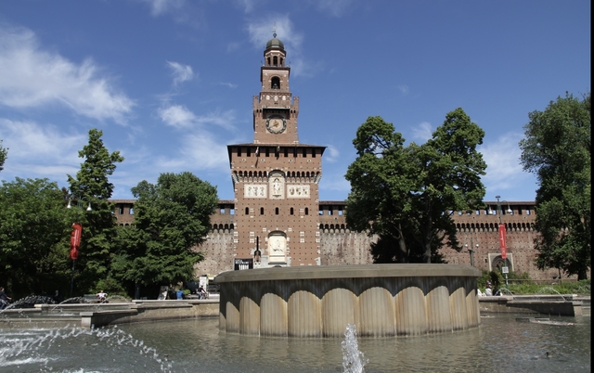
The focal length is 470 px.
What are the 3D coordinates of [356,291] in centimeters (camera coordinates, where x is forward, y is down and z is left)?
(1118, 249, -142)

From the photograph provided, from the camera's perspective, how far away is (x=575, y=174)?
29422mm

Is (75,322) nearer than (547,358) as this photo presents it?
No

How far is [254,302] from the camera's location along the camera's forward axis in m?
12.1

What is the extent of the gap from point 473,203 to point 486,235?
2683 cm

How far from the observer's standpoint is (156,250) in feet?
101

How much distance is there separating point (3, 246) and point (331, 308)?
22.4 m

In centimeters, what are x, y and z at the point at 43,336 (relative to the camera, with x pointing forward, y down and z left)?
(1266, 402, 680)

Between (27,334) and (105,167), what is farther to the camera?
(105,167)

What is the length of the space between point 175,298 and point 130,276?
316 centimetres

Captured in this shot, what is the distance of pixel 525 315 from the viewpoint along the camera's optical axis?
17797 mm

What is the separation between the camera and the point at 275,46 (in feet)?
173

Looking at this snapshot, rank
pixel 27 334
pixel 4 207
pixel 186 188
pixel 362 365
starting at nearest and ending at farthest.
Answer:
pixel 362 365 → pixel 27 334 → pixel 4 207 → pixel 186 188

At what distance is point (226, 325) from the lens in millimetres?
13070

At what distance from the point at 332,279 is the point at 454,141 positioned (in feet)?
75.5

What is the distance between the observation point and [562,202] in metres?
30.7

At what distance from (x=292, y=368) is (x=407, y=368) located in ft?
6.19

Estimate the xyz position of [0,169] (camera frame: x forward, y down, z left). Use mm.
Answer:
(33562, -1220, 21068)

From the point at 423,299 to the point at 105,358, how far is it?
284 inches

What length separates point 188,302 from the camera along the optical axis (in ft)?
65.5

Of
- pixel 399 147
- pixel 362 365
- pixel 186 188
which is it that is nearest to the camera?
pixel 362 365

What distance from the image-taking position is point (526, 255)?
182 feet

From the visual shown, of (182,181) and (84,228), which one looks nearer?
(84,228)
